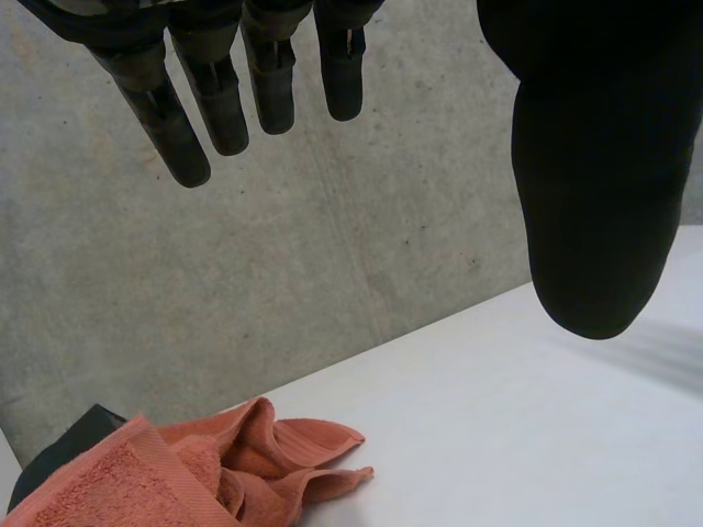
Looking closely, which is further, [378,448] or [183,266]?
[183,266]

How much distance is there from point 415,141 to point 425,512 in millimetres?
574

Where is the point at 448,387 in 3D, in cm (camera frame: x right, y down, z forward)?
(11.8, 14.7, 52.7)

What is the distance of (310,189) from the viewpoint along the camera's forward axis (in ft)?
2.298

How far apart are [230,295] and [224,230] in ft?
0.342

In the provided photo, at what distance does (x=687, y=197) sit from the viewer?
2.956 feet

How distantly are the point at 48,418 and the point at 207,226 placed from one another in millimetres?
366

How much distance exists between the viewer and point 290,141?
68.6 centimetres

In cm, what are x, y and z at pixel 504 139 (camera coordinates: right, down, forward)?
(27.7, -23.2, 78.3)

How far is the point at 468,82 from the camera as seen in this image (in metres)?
0.755

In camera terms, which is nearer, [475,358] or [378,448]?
[378,448]

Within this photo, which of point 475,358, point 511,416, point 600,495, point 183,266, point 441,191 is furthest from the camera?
point 441,191

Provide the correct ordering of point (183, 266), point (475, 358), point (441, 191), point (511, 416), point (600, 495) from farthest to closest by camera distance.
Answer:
1. point (441, 191)
2. point (183, 266)
3. point (475, 358)
4. point (511, 416)
5. point (600, 495)

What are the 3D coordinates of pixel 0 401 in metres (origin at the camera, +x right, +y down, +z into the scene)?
(-0.505, 0.193, 0.613)

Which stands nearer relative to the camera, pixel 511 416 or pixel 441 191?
pixel 511 416

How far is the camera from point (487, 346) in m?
0.602

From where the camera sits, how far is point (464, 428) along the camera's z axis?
1.424 ft

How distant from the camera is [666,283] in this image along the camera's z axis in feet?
1.999

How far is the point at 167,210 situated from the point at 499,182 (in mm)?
569

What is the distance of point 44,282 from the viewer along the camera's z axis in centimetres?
61.4

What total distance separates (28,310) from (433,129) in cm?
68.9

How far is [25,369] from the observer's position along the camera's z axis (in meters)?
0.618

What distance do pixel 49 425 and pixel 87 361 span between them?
0.353 ft
